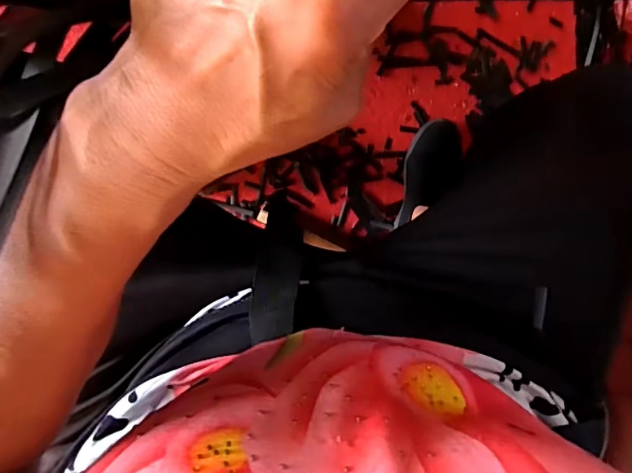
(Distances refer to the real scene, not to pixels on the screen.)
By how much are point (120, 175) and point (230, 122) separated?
40 mm

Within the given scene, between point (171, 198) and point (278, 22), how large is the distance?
70 mm

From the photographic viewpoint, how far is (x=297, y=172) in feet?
2.524

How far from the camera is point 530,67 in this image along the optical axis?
75.2cm

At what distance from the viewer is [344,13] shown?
122 millimetres

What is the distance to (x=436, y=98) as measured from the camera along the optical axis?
2.498 feet

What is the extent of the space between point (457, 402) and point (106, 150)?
0.197 meters

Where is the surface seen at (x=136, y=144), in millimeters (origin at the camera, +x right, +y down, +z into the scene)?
(-54, -29, 153)

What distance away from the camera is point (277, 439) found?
208 mm

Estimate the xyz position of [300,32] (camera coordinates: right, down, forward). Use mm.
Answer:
(-4, -53, 122)

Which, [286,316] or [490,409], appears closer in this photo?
[490,409]

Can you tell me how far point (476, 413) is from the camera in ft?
0.796

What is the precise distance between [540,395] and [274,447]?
0.758 ft

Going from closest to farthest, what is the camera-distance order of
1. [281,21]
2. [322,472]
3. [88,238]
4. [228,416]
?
[281,21], [88,238], [322,472], [228,416]

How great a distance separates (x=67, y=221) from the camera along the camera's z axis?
0.165 meters

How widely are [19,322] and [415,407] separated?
163 mm

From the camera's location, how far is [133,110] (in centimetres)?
15.2

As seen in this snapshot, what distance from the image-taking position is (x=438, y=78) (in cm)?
75.6

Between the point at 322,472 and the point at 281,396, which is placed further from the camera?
the point at 281,396

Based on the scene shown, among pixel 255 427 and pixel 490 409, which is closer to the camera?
pixel 255 427

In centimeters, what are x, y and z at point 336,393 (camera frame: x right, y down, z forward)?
(1.1, 7.0, 23.5)

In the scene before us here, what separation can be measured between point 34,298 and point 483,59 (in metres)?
0.746

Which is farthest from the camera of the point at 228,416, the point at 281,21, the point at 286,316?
the point at 286,316
